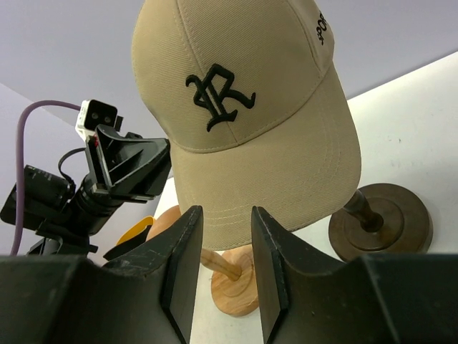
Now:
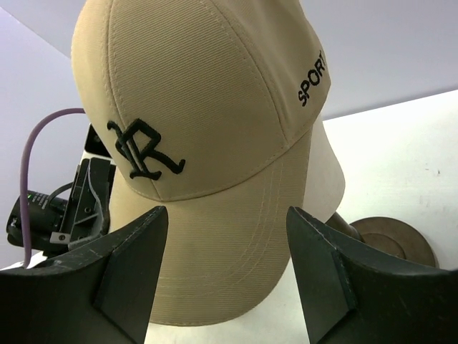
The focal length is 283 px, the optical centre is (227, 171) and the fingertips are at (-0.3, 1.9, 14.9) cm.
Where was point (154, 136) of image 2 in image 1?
[229, 76]
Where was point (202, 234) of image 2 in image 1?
[282, 161]
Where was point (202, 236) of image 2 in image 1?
[282, 162]
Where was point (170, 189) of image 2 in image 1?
[246, 127]
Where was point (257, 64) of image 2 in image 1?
[292, 6]
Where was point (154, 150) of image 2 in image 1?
[230, 90]
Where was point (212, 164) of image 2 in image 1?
[275, 95]
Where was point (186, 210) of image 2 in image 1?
[261, 146]
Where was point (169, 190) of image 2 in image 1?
[245, 129]
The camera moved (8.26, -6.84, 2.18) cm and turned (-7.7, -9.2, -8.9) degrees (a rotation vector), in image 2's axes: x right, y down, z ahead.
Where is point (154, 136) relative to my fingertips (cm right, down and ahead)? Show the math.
Match in image 1: (229, 76)
Lens distortion: small
With the camera's turn undone = (229, 76) rotated by (7.7, 9.2, 8.9) degrees = (295, 34)
Disparity in x = 295 - 154 = 141 px
Pixels from centre = 295 - 227 = 68 px
Depth = (focal length * move right - pixels from centre * move ahead) / disparity = (283 * 8.26 - 68 * 2.18) / 141 = (2337.58 - 148.24) / 141 = 2189.34 / 141 = 15.5 cm
Right of the camera = (x - centre x) * depth / focal length = (154 - 227) * 15.5 / 283 = -4.0 cm
Down from the camera = (y - centre y) * depth / focal length = (136 - 171) * 15.5 / 283 = -1.9 cm
Offset = (right, down, depth) - fingertips = (-4.0, -1.9, 15.5) - (-0.3, 1.9, 14.9) = (-3.7, -3.8, 0.6) cm
Between the fingers? no
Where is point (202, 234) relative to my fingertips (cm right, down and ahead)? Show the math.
Match in image 1: (282, 161)
Lens distortion: small
With the camera's turn undone = (282, 161) rotated by (7.7, 9.2, 8.9) degrees = (336, 134)
Disparity in x = 336 - 202 = 134 px
Pixels from centre = 336 - 227 = 109 px
Depth = (focal length * move right - pixels from centre * move ahead) / disparity = (283 * 8.26 - 109 * 2.18) / 134 = (2337.58 - 237.62) / 134 = 2099.96 / 134 = 15.7 cm
Right of the camera = (x - centre x) * depth / focal length = (202 - 227) * 15.7 / 283 = -1.4 cm
Down from the camera = (y - centre y) * depth / focal length = (234 - 171) * 15.7 / 283 = 3.5 cm
Offset = (right, down, depth) - fingertips = (-1.4, 3.5, 15.7) - (-0.3, 1.9, 14.9) = (-1.1, 1.6, 0.8) cm
Between the fingers? maybe
